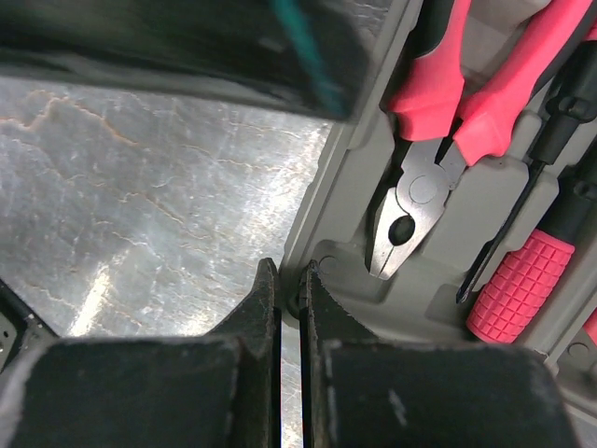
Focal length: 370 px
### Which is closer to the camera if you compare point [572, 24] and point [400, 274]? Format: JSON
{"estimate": "point [572, 24]"}

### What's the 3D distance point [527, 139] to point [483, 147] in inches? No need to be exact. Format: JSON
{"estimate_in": 1}

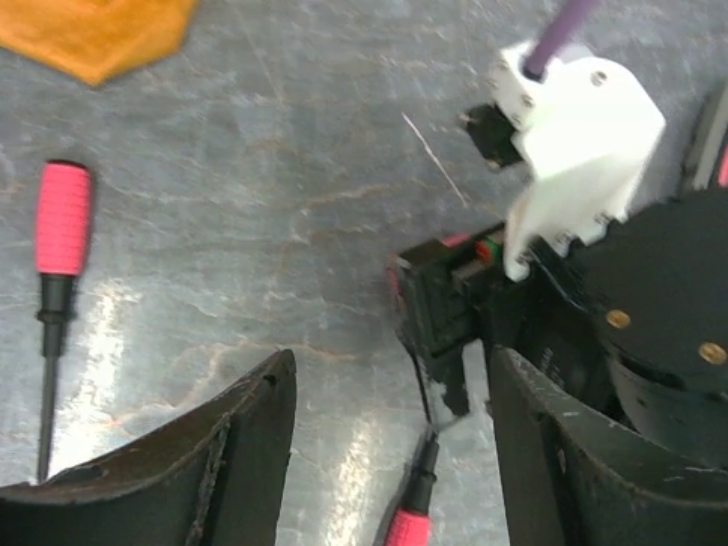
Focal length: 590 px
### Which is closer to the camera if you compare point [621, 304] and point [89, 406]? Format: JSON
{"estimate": "point [621, 304]"}

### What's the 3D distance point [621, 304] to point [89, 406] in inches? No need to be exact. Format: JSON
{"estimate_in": 11}

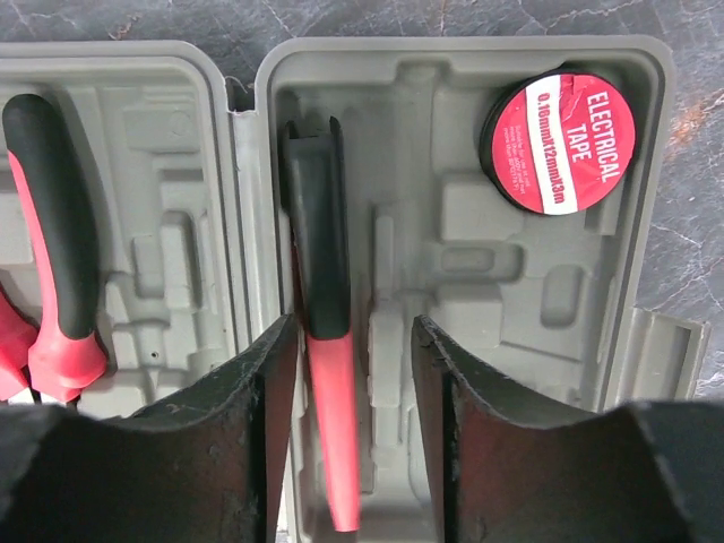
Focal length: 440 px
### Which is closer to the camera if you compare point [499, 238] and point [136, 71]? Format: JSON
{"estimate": "point [136, 71]"}

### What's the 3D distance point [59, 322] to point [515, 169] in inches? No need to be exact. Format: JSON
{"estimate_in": 6}

